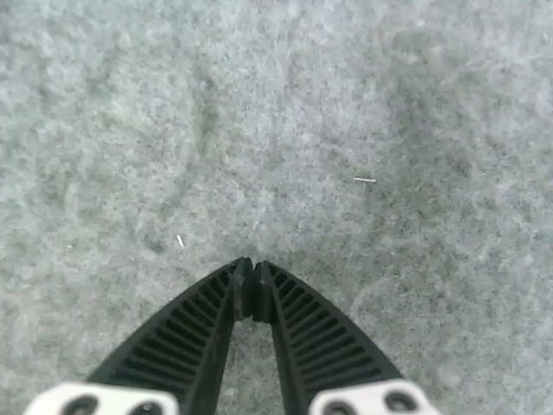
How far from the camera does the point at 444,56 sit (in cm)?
14.0

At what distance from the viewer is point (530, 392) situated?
0.469 ft

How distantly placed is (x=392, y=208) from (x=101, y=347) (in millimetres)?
108

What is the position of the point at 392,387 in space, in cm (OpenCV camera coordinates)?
(2.3, 3.5, 7.5)

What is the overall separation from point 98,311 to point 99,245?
0.83 inches

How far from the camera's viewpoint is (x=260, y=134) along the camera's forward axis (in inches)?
5.21

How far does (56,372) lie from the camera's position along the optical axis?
123 millimetres

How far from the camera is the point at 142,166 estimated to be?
0.419ft

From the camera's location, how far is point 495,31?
0.143m

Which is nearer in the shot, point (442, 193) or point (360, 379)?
point (360, 379)

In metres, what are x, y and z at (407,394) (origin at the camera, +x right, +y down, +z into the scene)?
(0.025, 0.036, 0.074)

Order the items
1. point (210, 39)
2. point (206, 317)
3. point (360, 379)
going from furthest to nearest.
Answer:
point (210, 39)
point (206, 317)
point (360, 379)

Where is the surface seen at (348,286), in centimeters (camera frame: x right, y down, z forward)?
(2.7, 2.9, 13.7)

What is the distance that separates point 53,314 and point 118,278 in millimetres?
23

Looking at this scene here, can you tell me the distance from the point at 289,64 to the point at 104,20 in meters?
0.061

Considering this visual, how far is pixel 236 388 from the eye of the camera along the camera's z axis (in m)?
0.129

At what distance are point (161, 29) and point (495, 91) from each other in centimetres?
11.9

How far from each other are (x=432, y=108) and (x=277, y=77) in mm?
56

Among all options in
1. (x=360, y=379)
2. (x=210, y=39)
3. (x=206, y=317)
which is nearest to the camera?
(x=360, y=379)

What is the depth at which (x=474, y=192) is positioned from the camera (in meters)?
0.142

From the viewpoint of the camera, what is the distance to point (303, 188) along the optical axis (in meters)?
0.134

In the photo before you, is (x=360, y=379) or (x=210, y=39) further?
(x=210, y=39)
